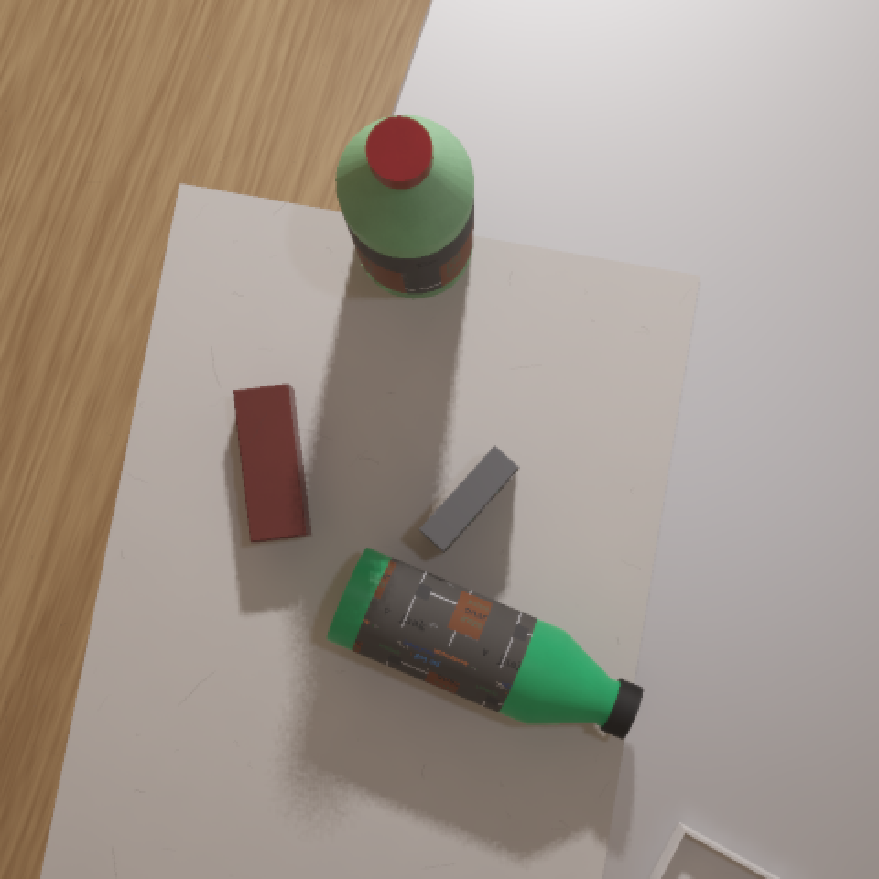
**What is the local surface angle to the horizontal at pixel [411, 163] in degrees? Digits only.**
1

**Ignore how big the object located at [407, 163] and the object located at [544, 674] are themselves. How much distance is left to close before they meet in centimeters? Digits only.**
14.5

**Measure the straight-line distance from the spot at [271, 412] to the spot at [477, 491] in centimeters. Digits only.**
12.2

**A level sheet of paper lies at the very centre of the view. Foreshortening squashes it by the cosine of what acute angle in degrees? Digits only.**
5

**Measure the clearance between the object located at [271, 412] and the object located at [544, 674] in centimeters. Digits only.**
3.3

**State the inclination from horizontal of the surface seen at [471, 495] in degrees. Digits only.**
0

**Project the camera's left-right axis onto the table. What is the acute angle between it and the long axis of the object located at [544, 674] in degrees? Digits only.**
23

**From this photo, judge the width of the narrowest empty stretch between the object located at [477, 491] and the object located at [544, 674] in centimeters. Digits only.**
1.3

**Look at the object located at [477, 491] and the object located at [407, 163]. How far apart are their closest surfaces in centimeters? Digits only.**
9.6

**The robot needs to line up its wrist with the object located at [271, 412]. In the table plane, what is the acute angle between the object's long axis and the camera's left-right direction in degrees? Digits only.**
83

